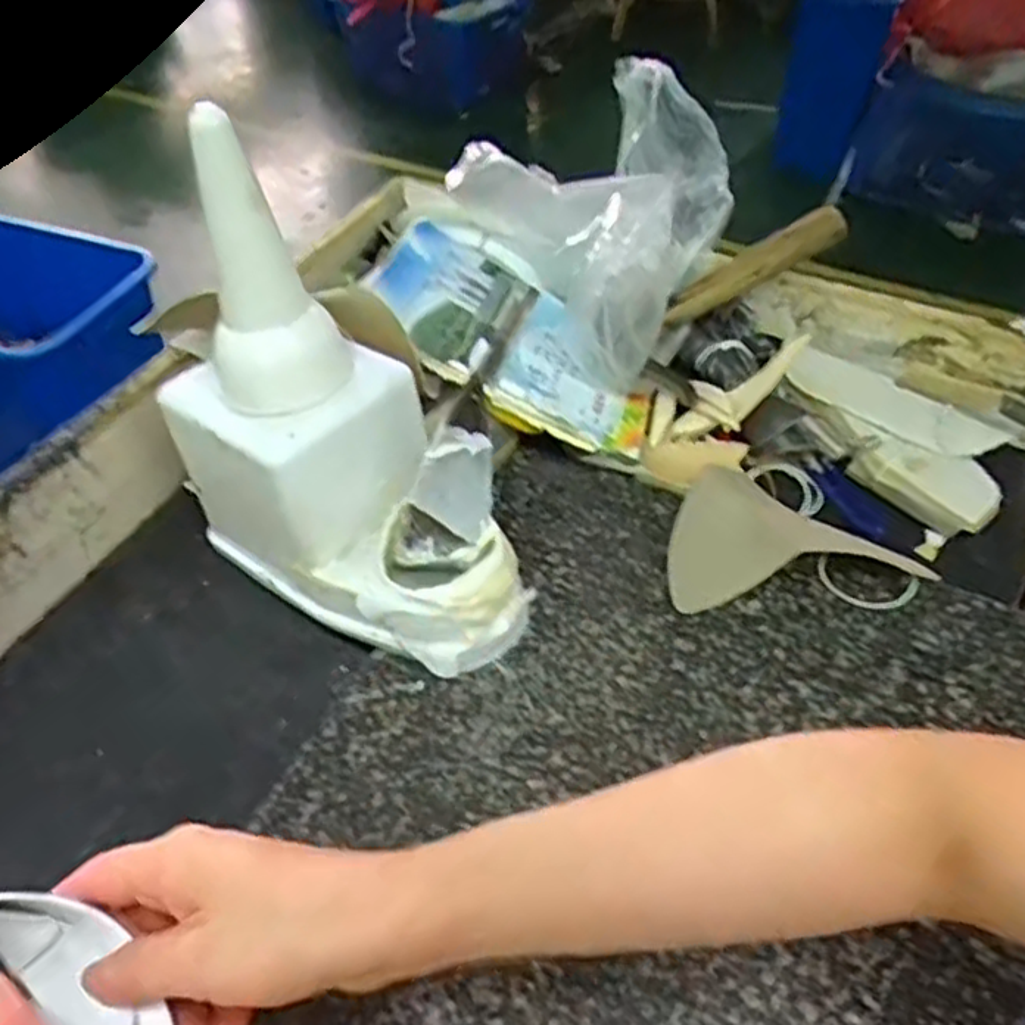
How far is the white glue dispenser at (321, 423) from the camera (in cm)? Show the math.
Endpoints: (198, 186), (532, 602)
Real size: about 27.7 cm
Size in pixels = sqrt((532 - 198)^2 + (602 - 186)^2) = 533 px
Focal length: about 910 px
Distance from the camera = focal length * real size / size in pixels = 910 * 27.7 / 533 = 47.3 cm
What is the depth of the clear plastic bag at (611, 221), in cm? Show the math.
Endpoints: (466, 144), (640, 372)
Real size: about 20.9 cm
Size in pixels = sqrt((640 - 466)^2 + (372 - 144)^2) = 287 px
Distance from the camera = focal length * real size / size in pixels = 910 * 20.9 / 287 = 66.3 cm
